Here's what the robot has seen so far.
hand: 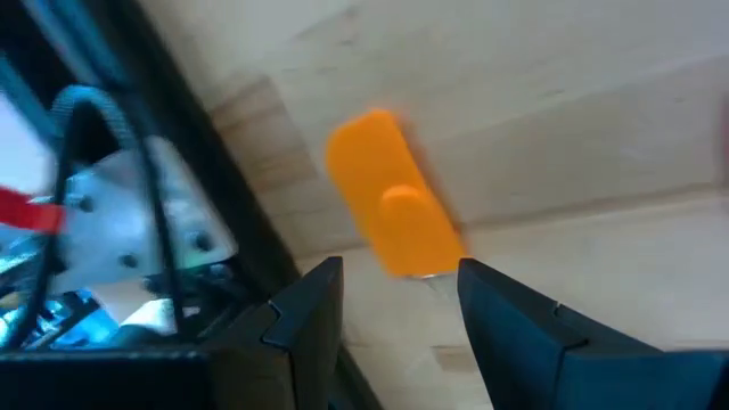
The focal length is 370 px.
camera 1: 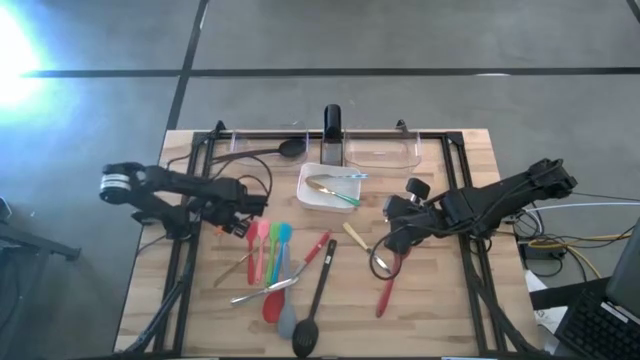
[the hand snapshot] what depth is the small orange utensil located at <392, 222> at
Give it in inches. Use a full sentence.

From the look of it, the small orange utensil located at <392, 222> is 4.9 inches from the camera.

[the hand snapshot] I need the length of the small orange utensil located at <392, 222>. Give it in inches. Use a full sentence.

At its longest, the small orange utensil located at <392, 222> measures roughly 2.4 inches.

